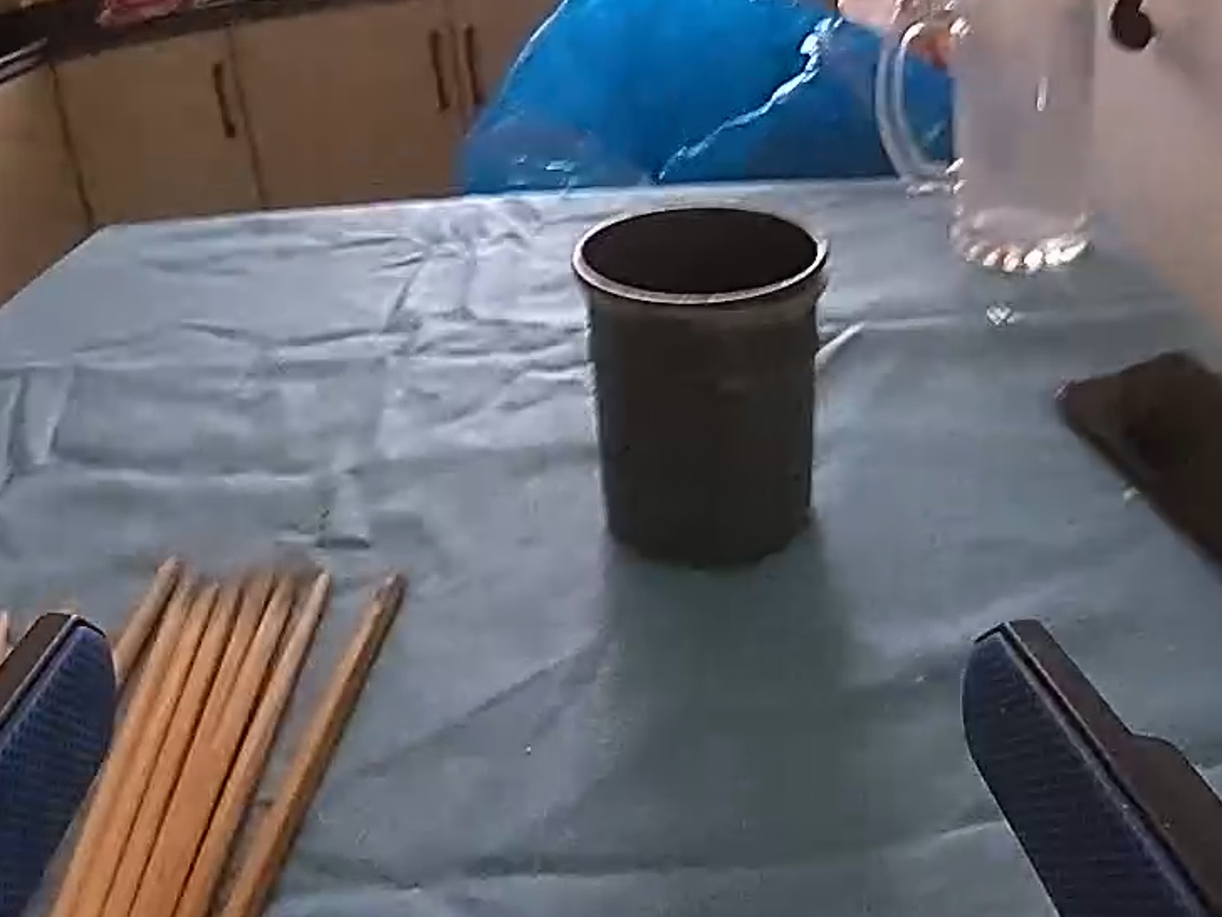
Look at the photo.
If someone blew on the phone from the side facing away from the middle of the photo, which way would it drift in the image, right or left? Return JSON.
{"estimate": "left"}

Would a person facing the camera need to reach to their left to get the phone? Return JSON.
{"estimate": "yes"}

